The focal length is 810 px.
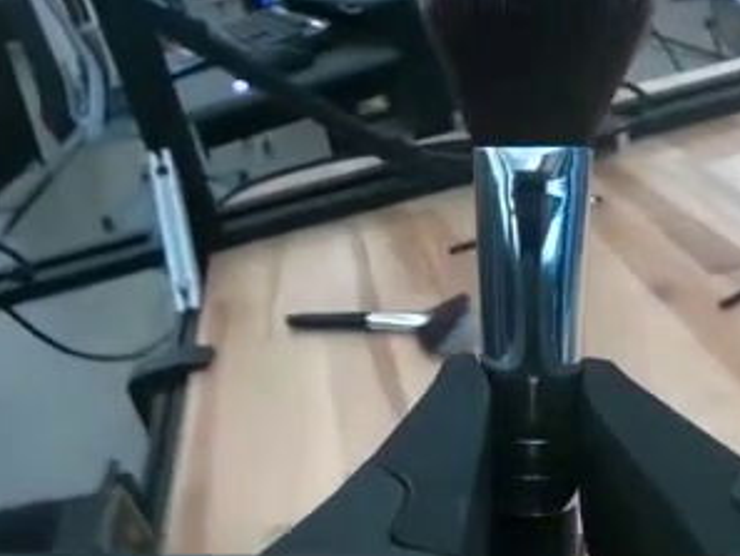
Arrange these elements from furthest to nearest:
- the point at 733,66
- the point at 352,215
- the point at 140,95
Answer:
the point at 733,66 > the point at 352,215 > the point at 140,95

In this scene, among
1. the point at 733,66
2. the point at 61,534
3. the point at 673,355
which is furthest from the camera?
the point at 733,66

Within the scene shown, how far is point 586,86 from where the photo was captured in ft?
0.29

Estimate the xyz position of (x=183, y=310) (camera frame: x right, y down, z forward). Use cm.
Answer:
(-15.3, 2.6, 69.8)

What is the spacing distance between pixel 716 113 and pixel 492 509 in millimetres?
813

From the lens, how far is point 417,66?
1.13 m

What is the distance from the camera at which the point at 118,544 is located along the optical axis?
386mm

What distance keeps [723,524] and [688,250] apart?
552 mm

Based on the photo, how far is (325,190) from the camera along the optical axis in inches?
33.10

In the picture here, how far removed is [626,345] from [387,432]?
156 millimetres

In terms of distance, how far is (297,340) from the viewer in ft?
1.99

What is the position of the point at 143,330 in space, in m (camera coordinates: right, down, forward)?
(-0.201, 0.046, 0.757)

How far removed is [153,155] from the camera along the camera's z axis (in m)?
0.75

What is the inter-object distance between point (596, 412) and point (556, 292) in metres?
0.01

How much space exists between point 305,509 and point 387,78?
2.688 feet

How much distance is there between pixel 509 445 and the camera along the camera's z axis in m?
0.09

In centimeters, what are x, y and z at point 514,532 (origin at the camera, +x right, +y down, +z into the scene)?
(1.7, 3.0, 9.5)

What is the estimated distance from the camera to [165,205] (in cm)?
73.7

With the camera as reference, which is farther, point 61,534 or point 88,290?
point 88,290

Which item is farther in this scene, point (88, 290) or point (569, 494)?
point (88, 290)

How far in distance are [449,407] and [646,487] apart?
24 mm

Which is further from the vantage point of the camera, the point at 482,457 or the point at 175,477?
the point at 175,477

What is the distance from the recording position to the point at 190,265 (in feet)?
2.35
